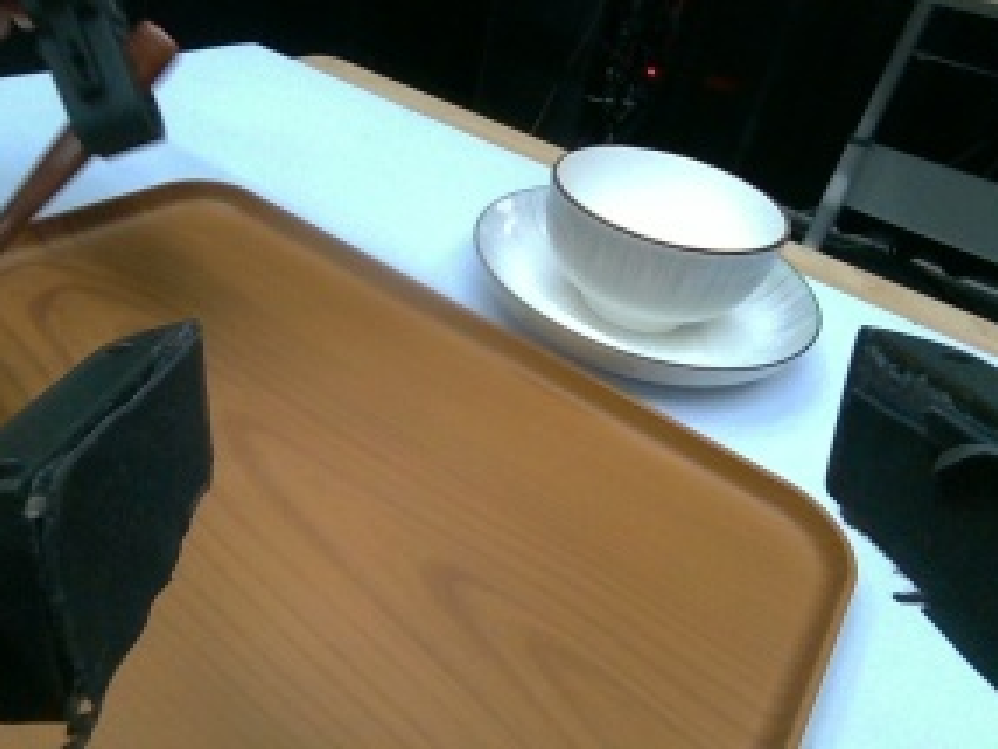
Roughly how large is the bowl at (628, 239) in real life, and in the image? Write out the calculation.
Physical span ~ 10.3 cm
Edges: (547, 218), (772, 268)
Span in the image = sqrt((772 - 547)**2 + (268 - 218)**2) = 230 px
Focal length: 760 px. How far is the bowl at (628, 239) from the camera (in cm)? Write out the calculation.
Depth = focal length * physical span / span in the image = 760 * 10.3 / 230 = 34.0 cm
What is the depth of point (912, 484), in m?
0.08
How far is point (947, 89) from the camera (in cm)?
158.9
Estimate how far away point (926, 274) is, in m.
1.87
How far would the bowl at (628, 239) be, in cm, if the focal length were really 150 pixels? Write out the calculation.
Depth = focal length * physical span / span in the image = 150 * 10.3 / 230 = 6.7 cm
